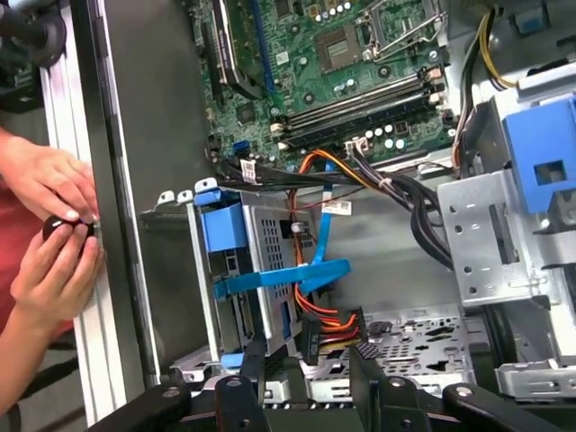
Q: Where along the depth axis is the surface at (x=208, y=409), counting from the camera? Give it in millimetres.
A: roughly 102 mm
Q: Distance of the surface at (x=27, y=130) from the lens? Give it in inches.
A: roughly 70.9 in
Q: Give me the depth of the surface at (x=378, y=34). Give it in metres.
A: roughly 0.332 m
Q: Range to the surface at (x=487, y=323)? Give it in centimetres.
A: roughly 18.4 cm
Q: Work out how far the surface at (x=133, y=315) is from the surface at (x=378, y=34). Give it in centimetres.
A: roughly 31.8 cm
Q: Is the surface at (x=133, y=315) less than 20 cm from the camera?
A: no
